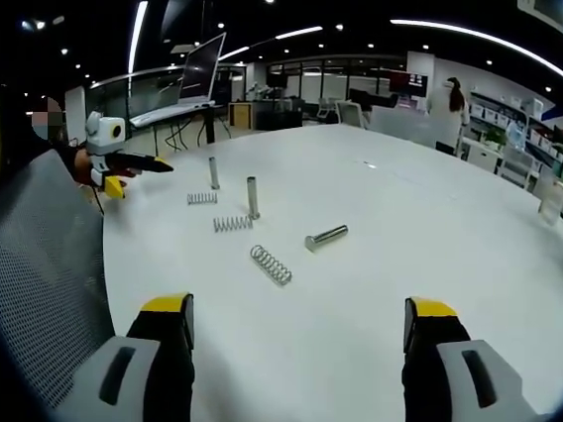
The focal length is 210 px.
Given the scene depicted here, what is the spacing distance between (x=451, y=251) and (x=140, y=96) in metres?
6.680

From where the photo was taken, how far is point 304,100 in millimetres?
5742

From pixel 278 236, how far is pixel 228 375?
17.4cm

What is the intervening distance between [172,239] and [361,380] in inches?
10.29

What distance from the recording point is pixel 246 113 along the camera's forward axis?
484.2 cm

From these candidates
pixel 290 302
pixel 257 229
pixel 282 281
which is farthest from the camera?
pixel 257 229

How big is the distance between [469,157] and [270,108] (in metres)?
4.614

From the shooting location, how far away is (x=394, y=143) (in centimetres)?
79.3

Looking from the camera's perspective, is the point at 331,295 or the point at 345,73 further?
the point at 345,73

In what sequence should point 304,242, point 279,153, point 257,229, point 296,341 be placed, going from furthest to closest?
point 279,153 → point 257,229 → point 304,242 → point 296,341

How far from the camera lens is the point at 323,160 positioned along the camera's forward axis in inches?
20.33

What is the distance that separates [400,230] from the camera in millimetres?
265

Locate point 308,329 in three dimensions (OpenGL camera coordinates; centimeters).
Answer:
(2.1, -9.8, -15.2)

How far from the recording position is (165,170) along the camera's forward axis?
36.1 cm

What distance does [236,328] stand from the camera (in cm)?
15.3

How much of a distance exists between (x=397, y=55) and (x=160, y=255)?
256.10 inches

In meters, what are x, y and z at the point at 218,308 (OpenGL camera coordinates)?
(-0.058, -0.088, -0.169)

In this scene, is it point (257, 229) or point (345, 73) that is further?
point (345, 73)

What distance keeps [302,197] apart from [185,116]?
46.3 centimetres

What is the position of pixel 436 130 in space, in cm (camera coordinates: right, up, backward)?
(96.2, 50.7, -97.5)

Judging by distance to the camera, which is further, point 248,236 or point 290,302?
point 248,236

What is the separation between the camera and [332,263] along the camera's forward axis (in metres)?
0.218

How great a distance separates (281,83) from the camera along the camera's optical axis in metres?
4.471
